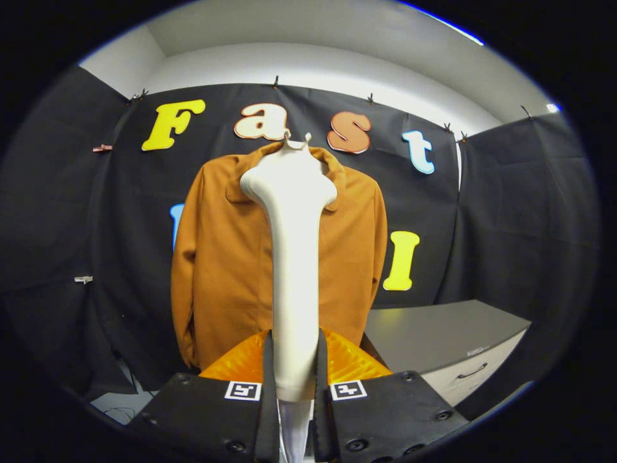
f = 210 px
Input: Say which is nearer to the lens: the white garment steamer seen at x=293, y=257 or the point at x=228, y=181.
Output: The white garment steamer seen at x=293, y=257.
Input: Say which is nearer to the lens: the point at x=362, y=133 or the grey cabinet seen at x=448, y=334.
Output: The grey cabinet seen at x=448, y=334.
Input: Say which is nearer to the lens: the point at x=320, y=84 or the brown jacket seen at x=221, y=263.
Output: The brown jacket seen at x=221, y=263.
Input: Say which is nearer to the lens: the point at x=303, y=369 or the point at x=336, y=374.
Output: The point at x=336, y=374.
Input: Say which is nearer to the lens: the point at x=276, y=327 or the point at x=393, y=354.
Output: The point at x=276, y=327.
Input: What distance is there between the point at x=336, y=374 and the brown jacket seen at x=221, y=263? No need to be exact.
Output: 34 cm.
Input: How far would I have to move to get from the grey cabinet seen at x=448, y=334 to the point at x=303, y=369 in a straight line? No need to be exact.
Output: 46 cm.
